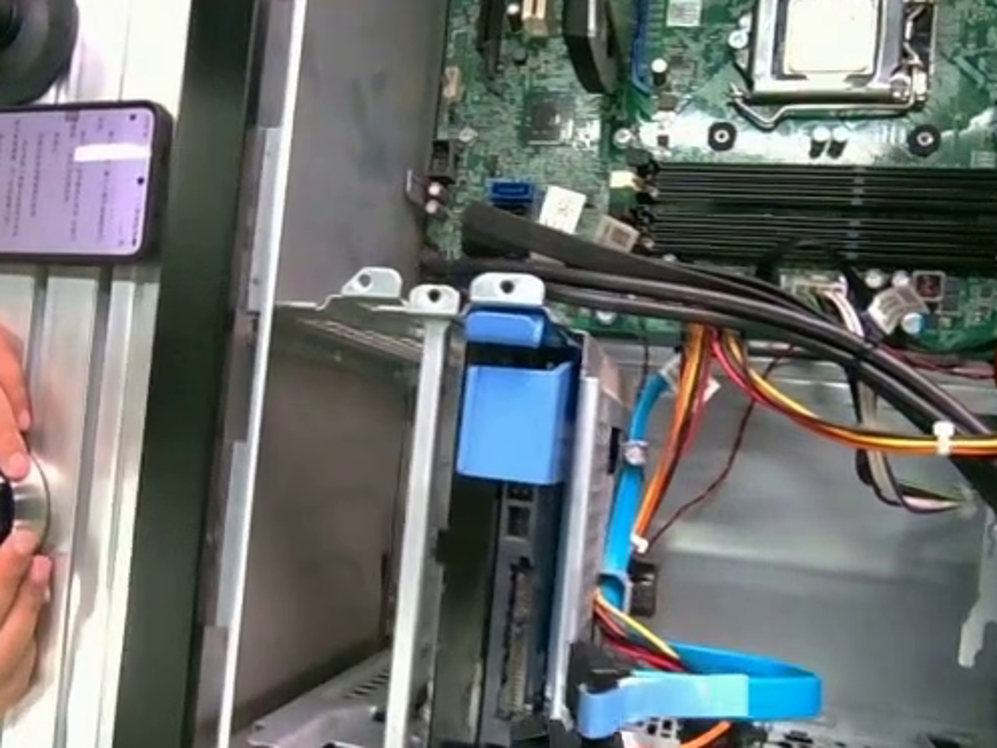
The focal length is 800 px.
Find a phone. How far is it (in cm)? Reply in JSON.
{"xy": [33, 185], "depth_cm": 39.7}
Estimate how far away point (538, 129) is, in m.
0.331
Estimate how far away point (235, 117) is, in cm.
18.6
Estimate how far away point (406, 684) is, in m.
0.192
